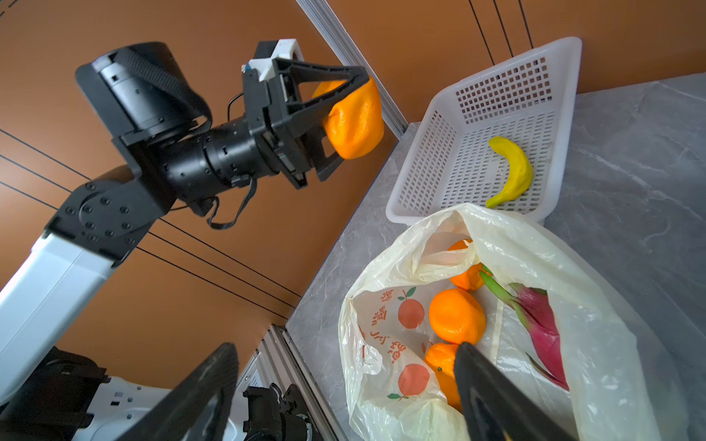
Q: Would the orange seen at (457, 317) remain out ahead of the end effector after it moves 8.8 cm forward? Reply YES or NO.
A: YES.
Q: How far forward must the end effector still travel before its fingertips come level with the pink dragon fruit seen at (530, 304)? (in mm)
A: 151 mm.
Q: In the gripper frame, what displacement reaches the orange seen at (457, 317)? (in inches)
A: 6.1 in to the right; 7.4 in down; 7.5 in forward.
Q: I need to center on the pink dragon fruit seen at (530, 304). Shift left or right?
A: Right.
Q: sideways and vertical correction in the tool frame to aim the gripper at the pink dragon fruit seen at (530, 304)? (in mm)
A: 212 mm to the right; 124 mm down.
